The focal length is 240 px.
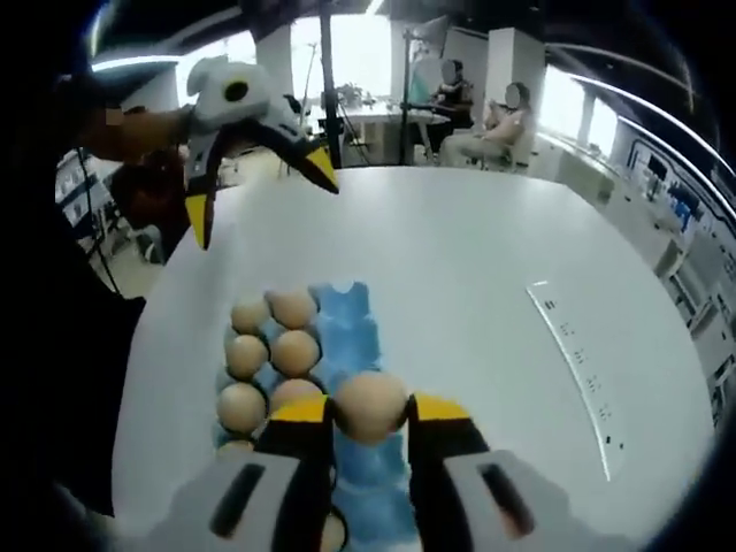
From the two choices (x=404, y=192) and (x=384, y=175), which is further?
(x=384, y=175)

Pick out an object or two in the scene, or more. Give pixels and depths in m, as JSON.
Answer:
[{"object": "egg tray", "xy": [345, 311], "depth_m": 0.238}]

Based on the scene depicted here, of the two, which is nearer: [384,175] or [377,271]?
[377,271]

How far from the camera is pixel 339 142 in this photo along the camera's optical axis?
0.704 metres

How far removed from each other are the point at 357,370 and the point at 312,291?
94 millimetres

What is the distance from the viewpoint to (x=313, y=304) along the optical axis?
0.216 metres

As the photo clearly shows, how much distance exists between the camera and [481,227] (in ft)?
1.244

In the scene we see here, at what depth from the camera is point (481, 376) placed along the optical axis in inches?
7.81

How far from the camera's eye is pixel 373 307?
10.14 inches

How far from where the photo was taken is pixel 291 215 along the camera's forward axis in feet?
1.317

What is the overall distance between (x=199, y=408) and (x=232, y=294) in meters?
0.148

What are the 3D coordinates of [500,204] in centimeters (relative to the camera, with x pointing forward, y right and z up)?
(45.2, 28.4, 16.9)

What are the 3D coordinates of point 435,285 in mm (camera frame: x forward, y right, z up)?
(282, 78, -5)

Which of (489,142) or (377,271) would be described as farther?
(489,142)

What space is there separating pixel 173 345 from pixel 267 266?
167mm

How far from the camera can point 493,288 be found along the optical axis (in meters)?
0.279

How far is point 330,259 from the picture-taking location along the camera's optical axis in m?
0.315

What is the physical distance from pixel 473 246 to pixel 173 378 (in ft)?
1.411
